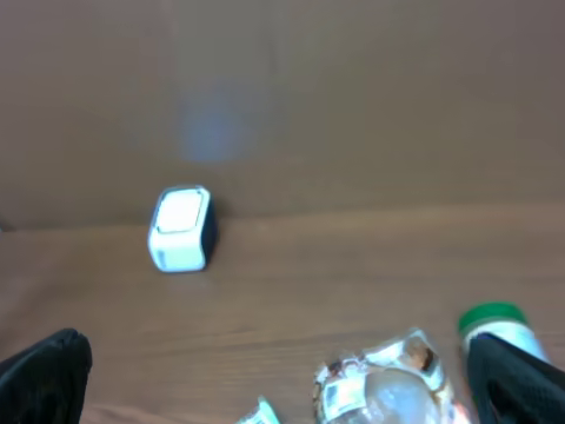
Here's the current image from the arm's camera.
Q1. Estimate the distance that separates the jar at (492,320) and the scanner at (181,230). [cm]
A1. 44.9 centimeters

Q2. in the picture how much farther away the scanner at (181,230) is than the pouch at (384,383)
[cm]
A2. 27.3 centimeters

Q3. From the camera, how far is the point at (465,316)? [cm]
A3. 38.9 centimeters

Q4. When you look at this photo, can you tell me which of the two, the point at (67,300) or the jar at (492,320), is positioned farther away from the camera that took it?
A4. the point at (67,300)

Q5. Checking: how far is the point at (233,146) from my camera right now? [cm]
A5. 65.2 centimeters

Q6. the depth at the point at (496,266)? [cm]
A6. 49.7 centimeters

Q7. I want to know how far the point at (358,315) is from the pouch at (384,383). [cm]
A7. 14.4 centimeters

